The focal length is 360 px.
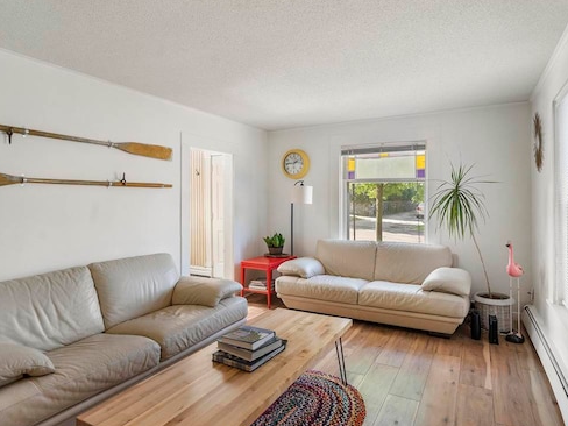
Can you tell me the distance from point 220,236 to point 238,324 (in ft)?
8.18

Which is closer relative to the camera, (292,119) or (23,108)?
(23,108)

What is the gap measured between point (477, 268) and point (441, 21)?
2829 mm

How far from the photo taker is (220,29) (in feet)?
7.02

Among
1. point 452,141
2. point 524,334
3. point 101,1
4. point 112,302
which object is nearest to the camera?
point 101,1

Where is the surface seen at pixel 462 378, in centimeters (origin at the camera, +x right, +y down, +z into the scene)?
(130, 120, 261)

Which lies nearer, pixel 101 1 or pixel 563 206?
pixel 101 1

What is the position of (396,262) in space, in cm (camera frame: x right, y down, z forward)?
(128, 56, 405)

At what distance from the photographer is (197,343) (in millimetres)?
2757

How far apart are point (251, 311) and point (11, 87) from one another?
10.1 feet

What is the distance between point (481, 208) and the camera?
3.88 meters

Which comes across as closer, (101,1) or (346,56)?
(101,1)

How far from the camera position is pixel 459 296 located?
3.25 meters

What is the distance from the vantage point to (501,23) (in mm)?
2049

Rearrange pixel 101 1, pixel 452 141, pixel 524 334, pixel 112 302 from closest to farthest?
pixel 101 1, pixel 112 302, pixel 524 334, pixel 452 141

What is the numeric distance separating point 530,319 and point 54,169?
13.9 ft

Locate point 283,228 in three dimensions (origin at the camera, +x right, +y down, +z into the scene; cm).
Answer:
(0, 22, 517)

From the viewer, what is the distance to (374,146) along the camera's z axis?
4.48 meters

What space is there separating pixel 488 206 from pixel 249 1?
10.8ft

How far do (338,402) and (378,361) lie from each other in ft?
2.42

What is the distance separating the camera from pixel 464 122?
156 inches

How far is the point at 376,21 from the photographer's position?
2013 millimetres

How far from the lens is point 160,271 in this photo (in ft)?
10.7
